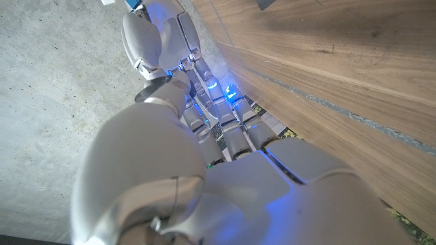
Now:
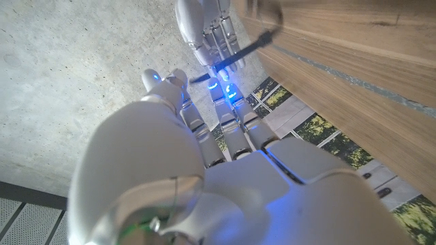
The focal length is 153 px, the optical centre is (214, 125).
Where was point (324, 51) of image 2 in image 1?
[286, 72]
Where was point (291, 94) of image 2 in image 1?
[265, 111]
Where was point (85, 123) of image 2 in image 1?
[49, 146]
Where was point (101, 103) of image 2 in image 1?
[70, 124]
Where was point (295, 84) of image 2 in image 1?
[267, 101]
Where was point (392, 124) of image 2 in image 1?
[346, 135]
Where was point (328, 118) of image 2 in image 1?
[297, 131]
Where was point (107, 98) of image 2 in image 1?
[77, 118]
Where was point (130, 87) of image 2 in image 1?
[104, 106]
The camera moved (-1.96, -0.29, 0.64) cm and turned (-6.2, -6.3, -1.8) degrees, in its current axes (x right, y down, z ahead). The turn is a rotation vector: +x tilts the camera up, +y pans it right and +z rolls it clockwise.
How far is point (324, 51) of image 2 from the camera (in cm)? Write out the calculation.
In image 1: (286, 72)
Lens distortion: small, but non-square pixels can throw off triangulation
Estimated depth ≈ 33.4 cm
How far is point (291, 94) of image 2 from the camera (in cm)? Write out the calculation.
In image 1: (265, 111)
Lens distortion: small
With the camera's turn undone = (265, 111) rotated by (6.2, 6.3, 1.8) degrees = (286, 95)
Shift in x = 286 - 291 = -5 px, too small to triangulate
Estimated depth ≈ 73.3 cm
